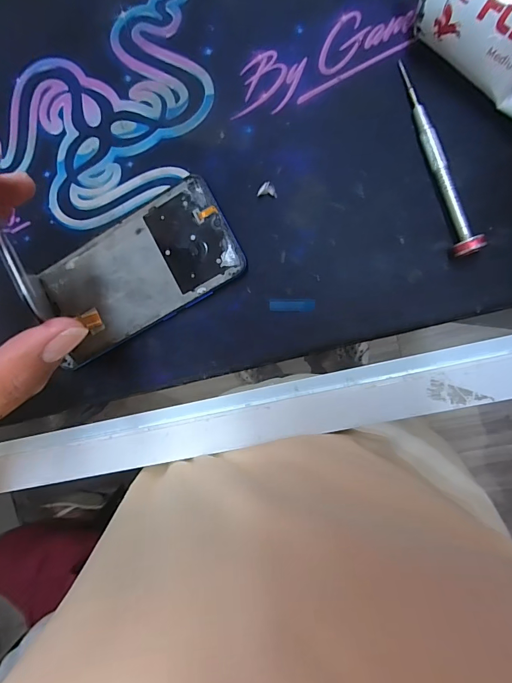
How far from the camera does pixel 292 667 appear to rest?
0.428 ft

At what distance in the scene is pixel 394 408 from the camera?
0.829ft

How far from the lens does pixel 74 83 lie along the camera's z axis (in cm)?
26.7

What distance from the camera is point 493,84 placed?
210 mm

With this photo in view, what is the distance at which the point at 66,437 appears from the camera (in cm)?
29.6

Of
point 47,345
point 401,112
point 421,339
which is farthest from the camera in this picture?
point 421,339

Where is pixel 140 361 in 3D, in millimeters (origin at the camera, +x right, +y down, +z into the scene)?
(-84, 14, 277)

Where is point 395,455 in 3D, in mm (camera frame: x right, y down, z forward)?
(96, 79, 266)

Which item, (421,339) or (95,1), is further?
(421,339)

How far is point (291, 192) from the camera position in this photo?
9.89 inches

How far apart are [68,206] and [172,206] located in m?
0.080

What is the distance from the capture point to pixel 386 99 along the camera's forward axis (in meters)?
0.238

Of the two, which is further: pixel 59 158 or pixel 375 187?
pixel 59 158

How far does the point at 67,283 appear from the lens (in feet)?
0.893

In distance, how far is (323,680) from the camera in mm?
125

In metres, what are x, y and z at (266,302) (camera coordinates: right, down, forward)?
(0.007, -0.026, 0.259)

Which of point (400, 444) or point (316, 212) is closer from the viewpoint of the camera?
point (316, 212)

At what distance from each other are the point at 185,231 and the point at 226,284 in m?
0.045

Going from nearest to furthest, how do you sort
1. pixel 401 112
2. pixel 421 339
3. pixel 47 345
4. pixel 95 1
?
pixel 47 345 → pixel 401 112 → pixel 95 1 → pixel 421 339

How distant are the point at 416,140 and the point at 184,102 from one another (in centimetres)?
15.2

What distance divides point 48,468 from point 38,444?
2.0 cm

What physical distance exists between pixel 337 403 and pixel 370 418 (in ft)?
0.077

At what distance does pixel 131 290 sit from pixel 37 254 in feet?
0.260
